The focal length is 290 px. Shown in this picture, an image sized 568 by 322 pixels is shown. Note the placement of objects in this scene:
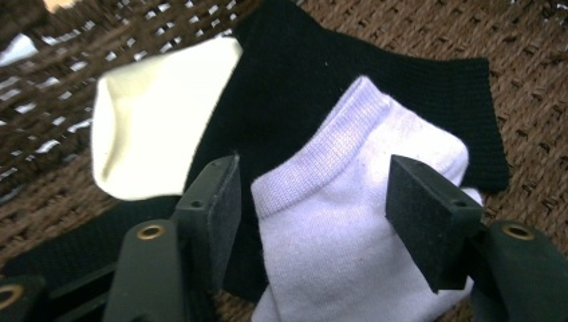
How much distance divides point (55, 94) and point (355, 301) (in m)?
0.157

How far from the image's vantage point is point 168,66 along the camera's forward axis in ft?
0.500

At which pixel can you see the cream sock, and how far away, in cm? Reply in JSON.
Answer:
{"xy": [154, 134], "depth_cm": 14.3}

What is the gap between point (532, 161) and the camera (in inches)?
5.57

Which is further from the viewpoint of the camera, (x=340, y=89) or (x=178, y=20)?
(x=178, y=20)

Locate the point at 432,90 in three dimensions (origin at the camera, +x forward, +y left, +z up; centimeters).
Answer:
(14.6, -7.4, 3.6)

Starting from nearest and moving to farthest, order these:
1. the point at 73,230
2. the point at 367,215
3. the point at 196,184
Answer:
1. the point at 196,184
2. the point at 367,215
3. the point at 73,230

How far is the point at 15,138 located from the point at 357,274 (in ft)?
0.537

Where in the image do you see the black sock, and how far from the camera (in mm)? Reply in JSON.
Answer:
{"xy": [302, 86], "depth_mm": 123}

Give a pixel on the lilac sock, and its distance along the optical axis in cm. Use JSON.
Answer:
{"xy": [335, 235], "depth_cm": 11.1}

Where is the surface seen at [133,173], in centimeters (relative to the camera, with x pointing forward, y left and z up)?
(13.6, 7.1, -0.6)

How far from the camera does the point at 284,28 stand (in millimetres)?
125

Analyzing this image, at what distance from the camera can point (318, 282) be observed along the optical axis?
0.106 meters

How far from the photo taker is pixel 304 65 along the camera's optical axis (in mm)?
123

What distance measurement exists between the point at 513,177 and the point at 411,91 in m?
0.064

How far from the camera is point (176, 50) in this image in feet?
0.511

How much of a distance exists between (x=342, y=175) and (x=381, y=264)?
0.117 feet

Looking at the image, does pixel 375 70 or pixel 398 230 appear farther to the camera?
pixel 375 70

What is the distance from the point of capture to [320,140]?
11.5cm

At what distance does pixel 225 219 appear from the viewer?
0.083 metres
